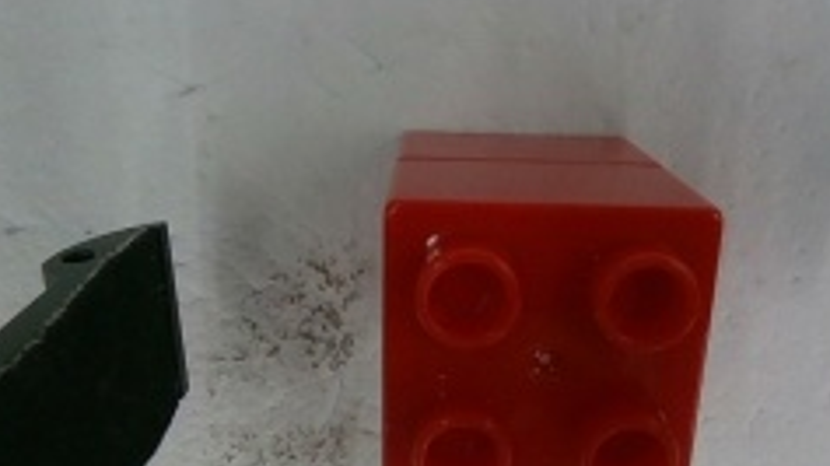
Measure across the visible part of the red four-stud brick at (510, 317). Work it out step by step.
Actual span ≈ 3.0 cm
Edge pixels: (383, 317), (709, 317)
Apparent span = 709 - 383 = 326 px
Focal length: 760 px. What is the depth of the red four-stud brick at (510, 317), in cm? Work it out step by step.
Distance = focal length × actual span / apparent span = 760 × 3.0 / 326 = 7.0 cm
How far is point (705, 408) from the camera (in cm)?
11.9
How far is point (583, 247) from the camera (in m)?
0.07
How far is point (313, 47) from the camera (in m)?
0.10
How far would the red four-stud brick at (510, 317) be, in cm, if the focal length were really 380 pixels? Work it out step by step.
Distance = focal length × actual span / apparent span = 380 × 3.0 / 326 = 3.5 cm
